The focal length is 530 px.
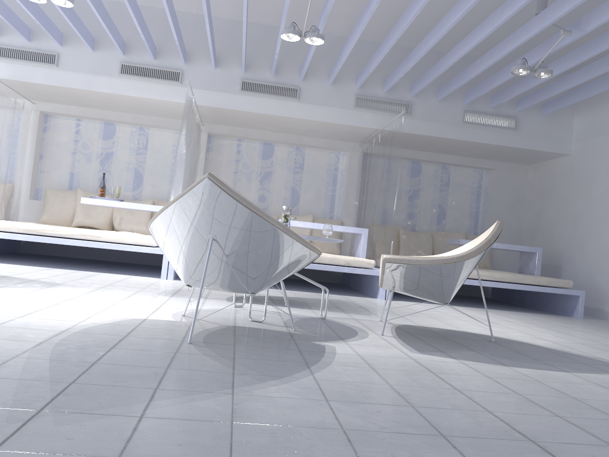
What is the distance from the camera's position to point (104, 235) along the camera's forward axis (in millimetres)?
5125

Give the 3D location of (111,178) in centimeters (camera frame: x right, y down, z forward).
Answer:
(-266, -69, 726)

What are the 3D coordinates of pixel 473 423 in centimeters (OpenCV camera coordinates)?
(50, 58, 156)

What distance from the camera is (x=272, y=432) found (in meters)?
1.32

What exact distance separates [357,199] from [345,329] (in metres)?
4.21

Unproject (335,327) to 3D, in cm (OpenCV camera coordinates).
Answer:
(19, 60, 319)

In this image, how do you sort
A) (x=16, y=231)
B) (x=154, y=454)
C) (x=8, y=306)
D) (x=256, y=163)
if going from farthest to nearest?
(x=256, y=163)
(x=16, y=231)
(x=8, y=306)
(x=154, y=454)

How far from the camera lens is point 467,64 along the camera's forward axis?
263 inches

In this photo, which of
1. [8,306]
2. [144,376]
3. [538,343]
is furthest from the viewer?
[538,343]

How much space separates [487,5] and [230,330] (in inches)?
174

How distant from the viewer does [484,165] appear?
7.73m

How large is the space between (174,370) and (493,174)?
6947 mm

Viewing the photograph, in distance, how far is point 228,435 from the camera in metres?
1.27

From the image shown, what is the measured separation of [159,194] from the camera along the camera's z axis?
7.34 metres

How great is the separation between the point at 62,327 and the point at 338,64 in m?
4.38

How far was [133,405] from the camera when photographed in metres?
1.41

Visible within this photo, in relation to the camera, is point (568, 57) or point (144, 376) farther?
point (568, 57)

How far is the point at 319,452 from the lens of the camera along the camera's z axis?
48.1 inches

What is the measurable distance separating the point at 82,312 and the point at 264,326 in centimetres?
97

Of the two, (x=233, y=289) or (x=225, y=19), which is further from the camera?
(x=225, y=19)

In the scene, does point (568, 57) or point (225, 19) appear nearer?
point (568, 57)

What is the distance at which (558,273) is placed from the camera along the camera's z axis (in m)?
6.81

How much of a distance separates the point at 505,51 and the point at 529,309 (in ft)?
9.99
